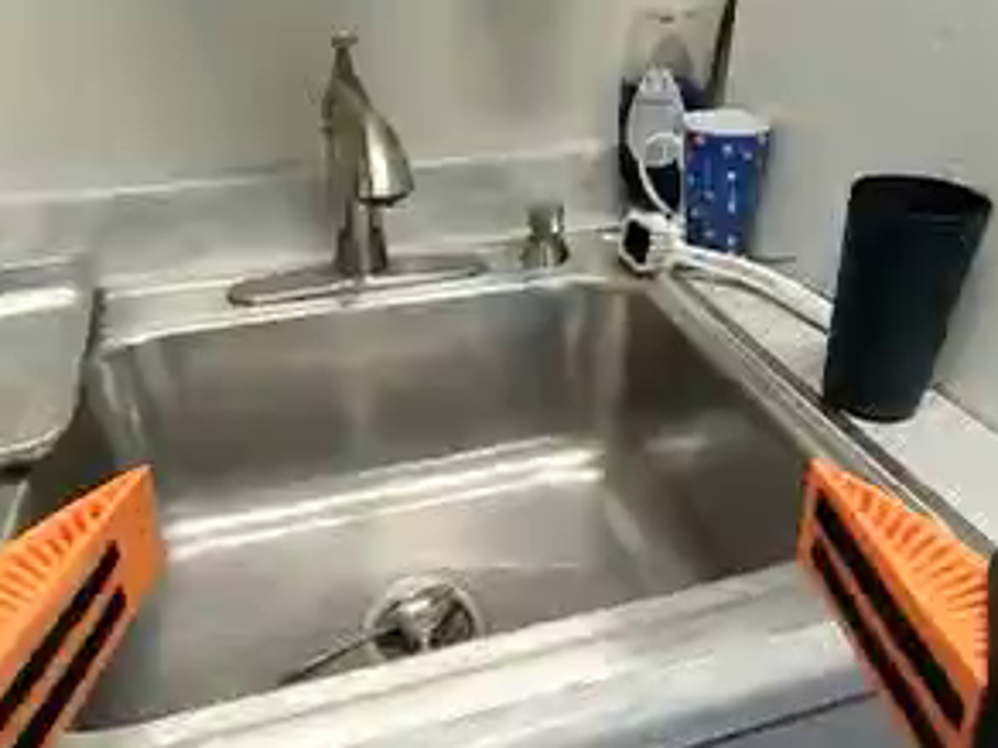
1. Facing the camera, which way do I nudge the black cup located at (914,230) so it gets nearer the faucet, my left or right?
Right.
2. Measuring sideways from the black cup located at (914,230), which edge of the frame, left or right, could a ruler reach in the shortest distance?
Right.
3. Counting items across the picture from one side, which side, left or right, should you count from for the faucet to be counted before the blue cup located at (726,138)?
Left.
4. Starting at the camera, which would the arm touch after the longer straight move, the blue cup located at (726,138) or the black cup located at (914,230)?
The blue cup.
5. In a depth image where larger numbers mean farther from the camera, which would have the larger value, the blue cup located at (726,138) or the black cup located at (914,230)?
The blue cup.
